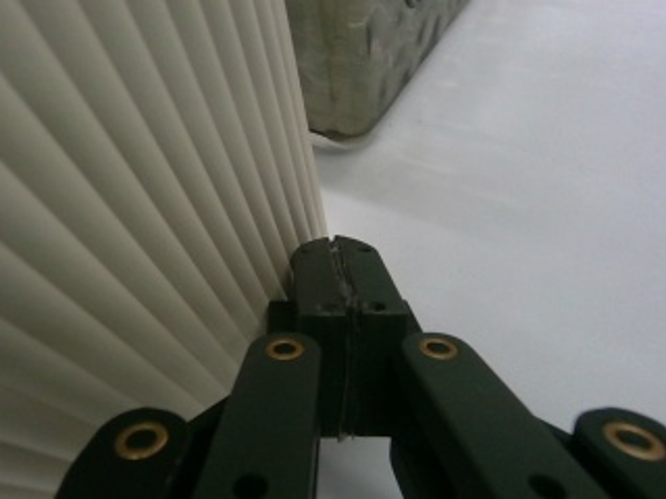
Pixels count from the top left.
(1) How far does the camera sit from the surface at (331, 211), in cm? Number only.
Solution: 15.0
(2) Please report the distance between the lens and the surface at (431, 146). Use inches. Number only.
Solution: 6.3
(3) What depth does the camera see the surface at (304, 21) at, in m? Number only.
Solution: 0.128
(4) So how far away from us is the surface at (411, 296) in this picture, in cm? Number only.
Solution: 13.1
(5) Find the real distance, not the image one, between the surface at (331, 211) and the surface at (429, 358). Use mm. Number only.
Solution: 87
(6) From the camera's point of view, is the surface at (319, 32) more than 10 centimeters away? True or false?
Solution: true
